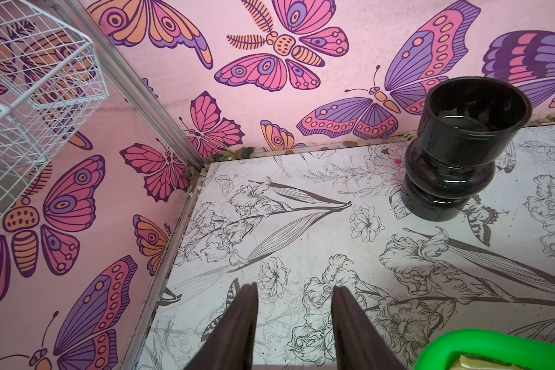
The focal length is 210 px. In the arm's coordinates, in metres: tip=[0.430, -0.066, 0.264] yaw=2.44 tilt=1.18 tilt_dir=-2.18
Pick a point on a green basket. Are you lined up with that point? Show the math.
Green basket: pixel (531, 354)
Spot straight below the gripper: (335, 343)
Offset right in the picture ≈ 0.163 m
Offset up in the picture ≈ -0.015 m
Picture right, in the arm's axes = (cos(yaw), sin(yaw)) = (cos(2.44), sin(2.44)) = (-0.764, 0.645)
Picture up, in the arm's axes = (-sin(yaw), cos(yaw)) = (-0.645, -0.764)
Move = offset right · picture right + offset up · picture up = 0.163 · (-0.764, 0.645) + (-0.015) · (-0.645, -0.764) = (-0.115, 0.117) m
Goal = tip + move = (0.430, -0.066) + (-0.115, 0.117) = (0.315, 0.051) m
Distance to move = √((-0.115)² + 0.117²) = 0.164 m
Lined up (within 0.02 m)? 0.164 ≥ 0.02, so no
